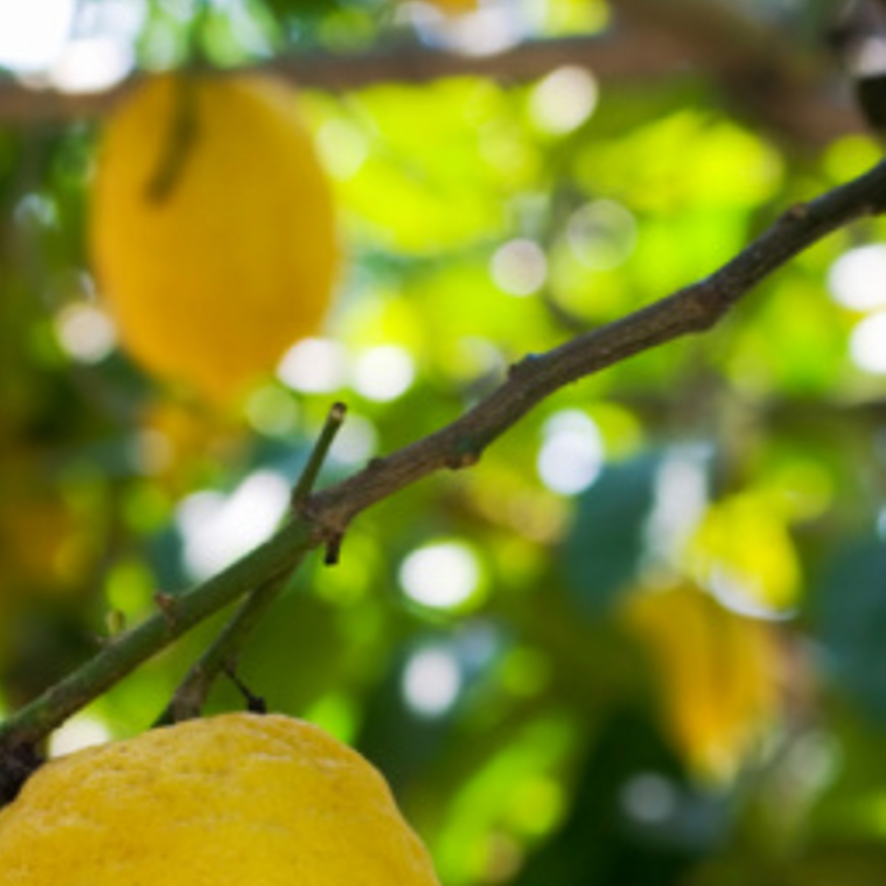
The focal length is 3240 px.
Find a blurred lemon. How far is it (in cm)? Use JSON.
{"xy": [211, 229], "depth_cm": 89.4}
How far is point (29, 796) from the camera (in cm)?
58.3
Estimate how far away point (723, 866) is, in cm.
100.1
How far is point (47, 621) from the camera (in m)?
1.195
